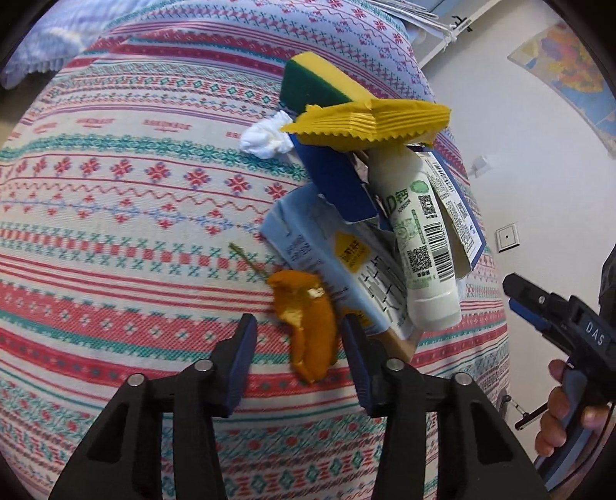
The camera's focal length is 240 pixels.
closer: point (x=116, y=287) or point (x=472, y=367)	point (x=116, y=287)
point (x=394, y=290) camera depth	12.8 centimetres
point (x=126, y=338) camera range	9.2 centimetres
